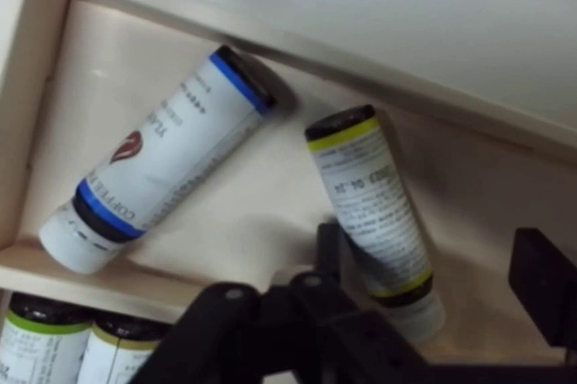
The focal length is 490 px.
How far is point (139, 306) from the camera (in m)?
0.148
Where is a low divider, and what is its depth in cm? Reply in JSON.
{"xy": [89, 286], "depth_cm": 14.4}
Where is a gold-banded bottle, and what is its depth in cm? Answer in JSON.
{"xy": [109, 369], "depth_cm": 15.0}
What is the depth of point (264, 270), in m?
0.169
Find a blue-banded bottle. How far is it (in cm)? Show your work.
Pixel: (170, 155)
Edges: (56, 260), (254, 73)
Span in the image = √((254 − 56)² + (260 − 73)²) = 272 px
True span ≈ 7.9 cm
Distance from the camera = focal length × true span ÷ span in the image = 490 × 7.9 ÷ 272 = 14.2 cm
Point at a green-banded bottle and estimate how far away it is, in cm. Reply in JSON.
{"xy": [35, 369], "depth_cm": 14.5}
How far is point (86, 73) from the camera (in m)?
0.151
